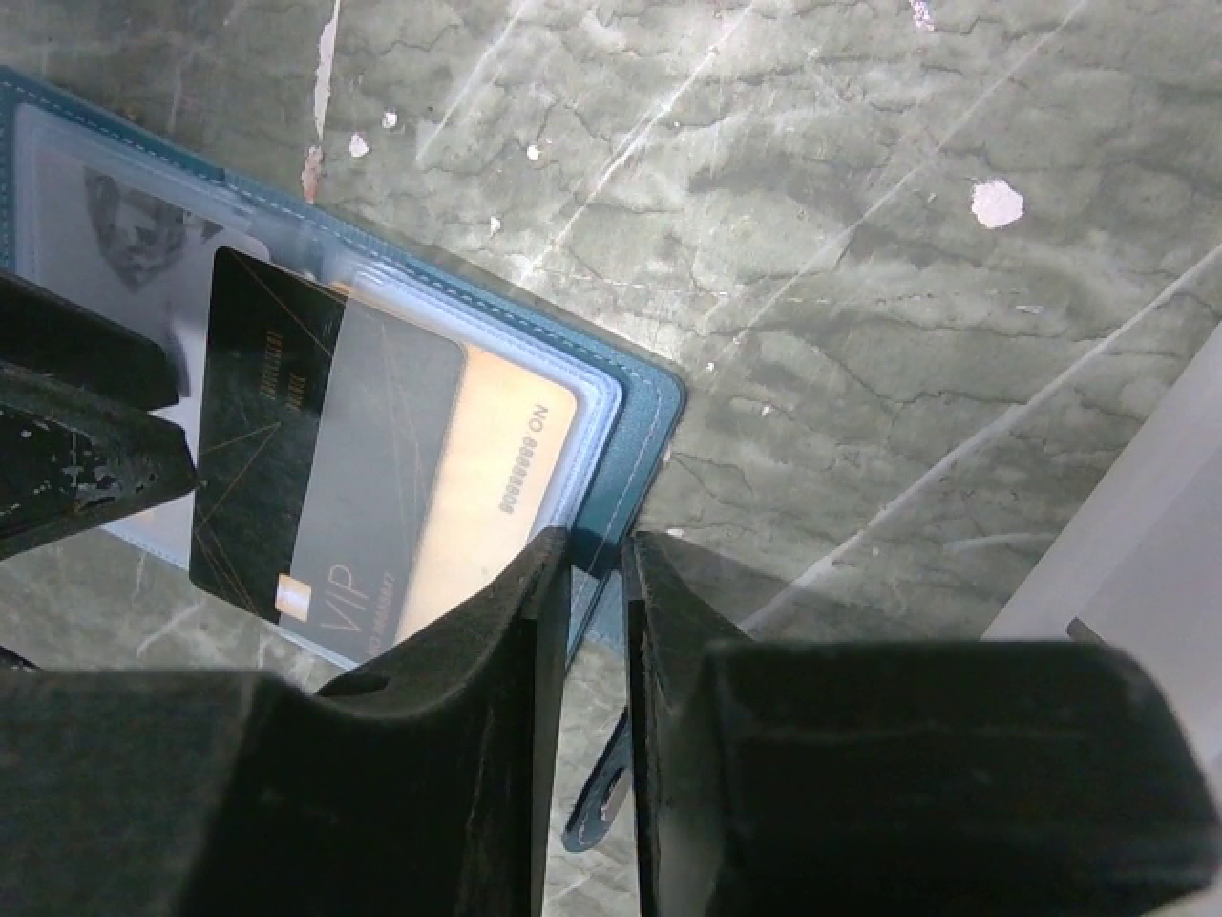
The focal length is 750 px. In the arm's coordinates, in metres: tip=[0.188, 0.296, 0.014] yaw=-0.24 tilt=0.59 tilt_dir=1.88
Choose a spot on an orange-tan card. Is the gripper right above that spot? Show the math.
Orange-tan card: pixel (506, 461)
Going straight down, the gripper lands at: (609, 537)
Gap right in the picture: about -0.020 m
Gap up in the picture: about 0.015 m
Picture right, in the arm's axes = (cos(yaw), sin(yaw)) = (cos(-0.24), sin(-0.24)) = (0.971, -0.238)
Picture up, in the arm's axes = (-sin(yaw), cos(yaw)) = (0.238, 0.971)
Move = gap right * picture right + gap up * picture up = -0.020 * (0.971, -0.238) + 0.015 * (0.238, 0.971) = (-0.016, 0.019) m
Target = tip + move = (0.188, 0.296) + (-0.016, 0.019) = (0.172, 0.315) m
Distance to move = sqrt((-0.016)^2 + 0.019^2) = 0.025 m
Lined up (within 0.02 m)? 0.025 >= 0.02, so no
